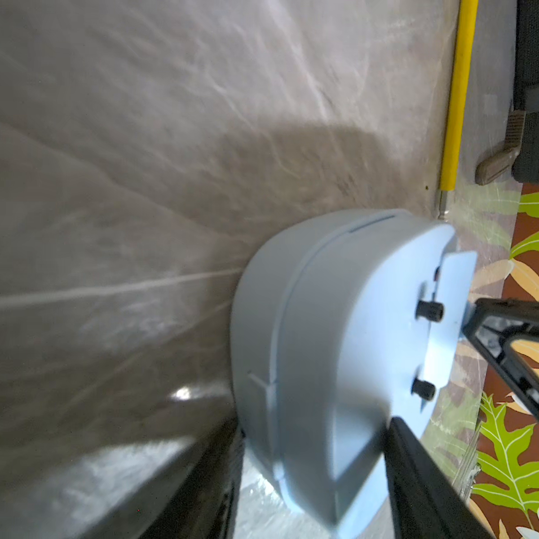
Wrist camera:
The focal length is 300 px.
How far across, left or right, is the yellow rod seen at 466,27 from the jaws in inches? Leave out the unit. Use signs: + is left.
-3.5
wrist camera: gripper needs up or down to point at the yellow rod seen at 466,27?
up
What distance along the pointing axis separates the jaws from the yellow rod seen at 466,27 in inches? Leave out the unit.
6.0
